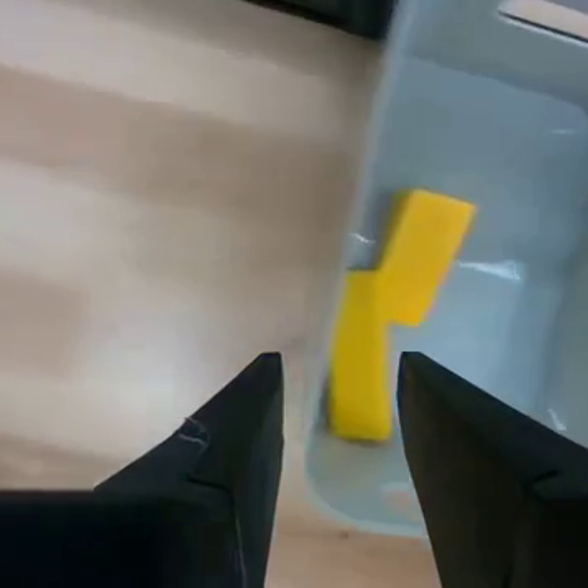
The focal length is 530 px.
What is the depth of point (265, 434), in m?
0.074
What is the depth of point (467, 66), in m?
0.247
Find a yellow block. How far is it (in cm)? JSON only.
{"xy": [432, 215], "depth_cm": 23.4}
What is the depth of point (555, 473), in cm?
6.1
